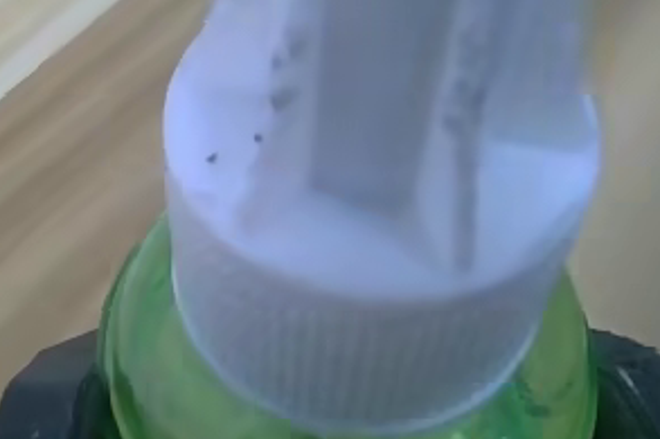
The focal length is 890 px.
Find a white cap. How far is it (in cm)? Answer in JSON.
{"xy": [336, 219], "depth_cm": 5.6}
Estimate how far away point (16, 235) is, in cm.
20.6
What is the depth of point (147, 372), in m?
0.071
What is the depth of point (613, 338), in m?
0.079
